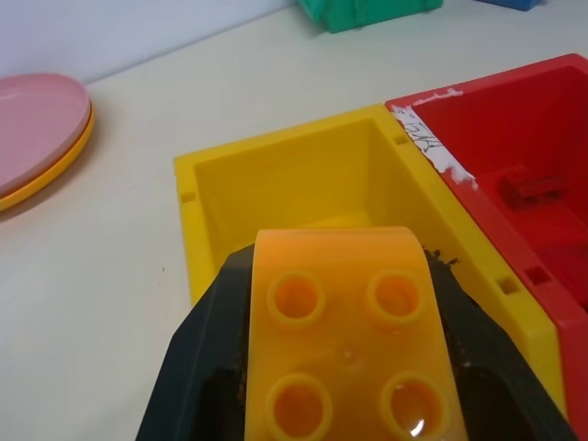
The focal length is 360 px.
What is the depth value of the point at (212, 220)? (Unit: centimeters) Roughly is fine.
around 20 centimeters
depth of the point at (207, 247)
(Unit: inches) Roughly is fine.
around 6 inches
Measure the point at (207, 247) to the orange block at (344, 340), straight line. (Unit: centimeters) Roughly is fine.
around 11 centimeters
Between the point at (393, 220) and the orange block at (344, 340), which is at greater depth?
the point at (393, 220)
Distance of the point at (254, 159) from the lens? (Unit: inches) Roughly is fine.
around 8 inches
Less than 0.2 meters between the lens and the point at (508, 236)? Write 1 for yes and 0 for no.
1
